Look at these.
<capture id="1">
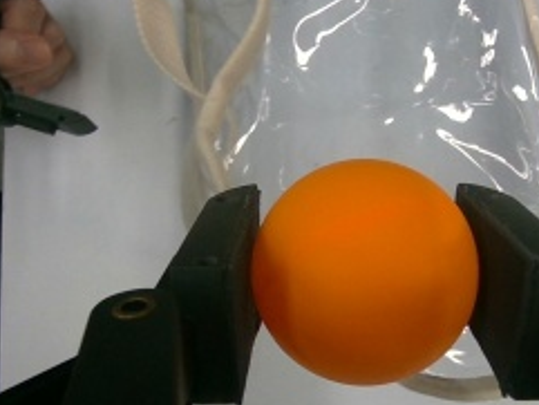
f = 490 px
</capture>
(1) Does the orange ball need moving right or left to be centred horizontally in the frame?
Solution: left
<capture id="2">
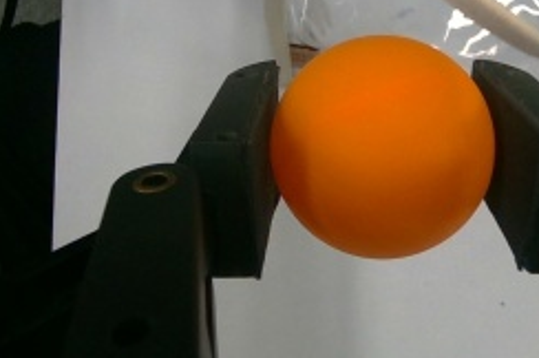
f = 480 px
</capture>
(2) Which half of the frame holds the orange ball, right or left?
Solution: right
